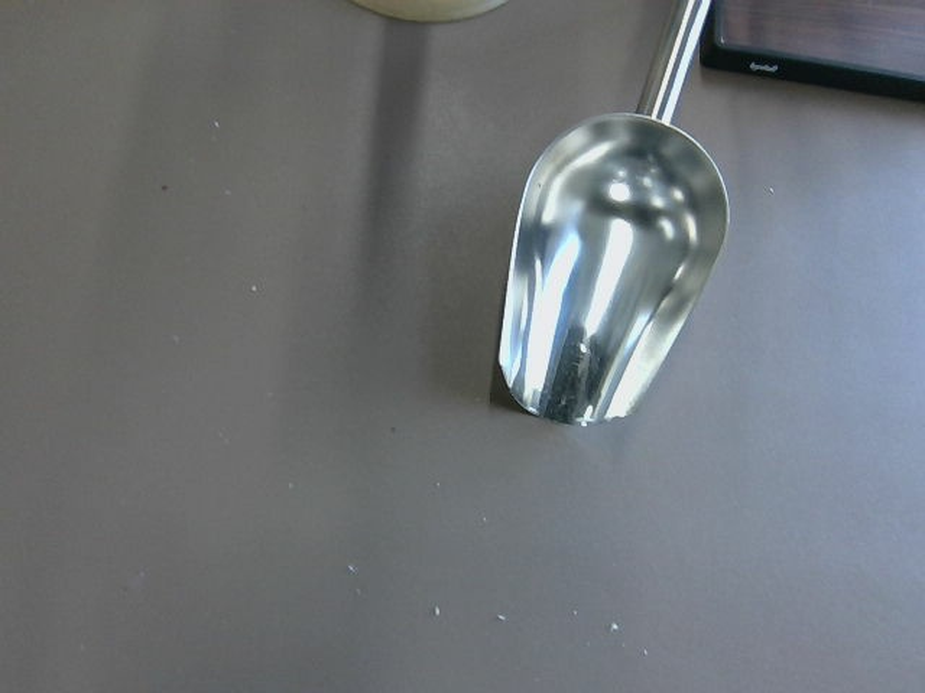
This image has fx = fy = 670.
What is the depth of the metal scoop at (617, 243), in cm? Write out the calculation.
Real size: about 18.8 cm
Opposite edges: (582, 424), (656, 52)
Size in the image = sqrt((656 - 582)^2 + (424 - 52)^2) = 379 px
Distance = focal length * real size / size in the image = 670 * 18.8 / 379 = 33.2 cm
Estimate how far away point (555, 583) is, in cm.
30.7
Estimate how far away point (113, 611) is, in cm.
28.5
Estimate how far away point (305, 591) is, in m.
0.295
